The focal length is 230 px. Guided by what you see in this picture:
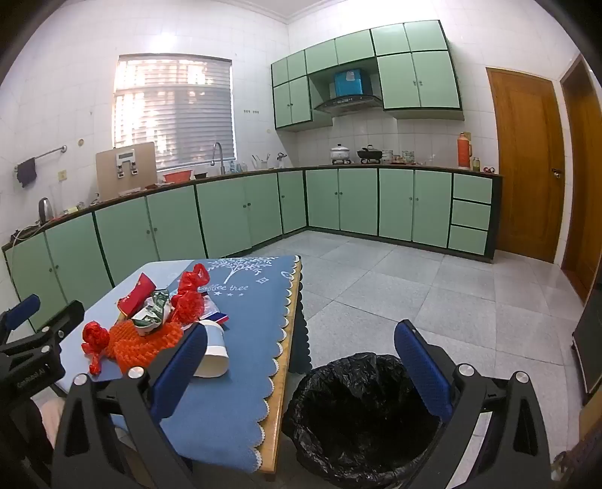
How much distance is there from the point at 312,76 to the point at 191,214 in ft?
7.305

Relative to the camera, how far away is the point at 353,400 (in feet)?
1.608

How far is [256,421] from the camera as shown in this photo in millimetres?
209

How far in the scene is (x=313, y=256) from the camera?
2051 mm

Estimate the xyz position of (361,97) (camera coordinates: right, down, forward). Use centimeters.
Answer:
(61.9, -164.5, 193.1)

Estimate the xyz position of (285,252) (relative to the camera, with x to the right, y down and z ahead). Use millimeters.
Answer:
(-152, -37, 2193)

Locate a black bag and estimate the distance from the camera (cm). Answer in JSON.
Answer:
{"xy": [361, 418], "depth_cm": 49.2}

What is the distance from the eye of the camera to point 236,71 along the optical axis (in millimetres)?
2146

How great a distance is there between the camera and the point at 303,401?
436 millimetres

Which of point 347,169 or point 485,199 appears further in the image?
point 347,169

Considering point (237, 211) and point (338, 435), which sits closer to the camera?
point (338, 435)

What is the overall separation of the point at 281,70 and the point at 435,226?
9.049 feet

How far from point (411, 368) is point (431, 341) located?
42.53 inches

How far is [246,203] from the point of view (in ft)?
6.986

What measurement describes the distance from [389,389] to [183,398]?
0.480m

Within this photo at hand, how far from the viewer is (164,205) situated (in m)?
1.542

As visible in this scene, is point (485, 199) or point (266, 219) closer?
point (485, 199)

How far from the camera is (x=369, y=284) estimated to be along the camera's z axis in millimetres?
1514
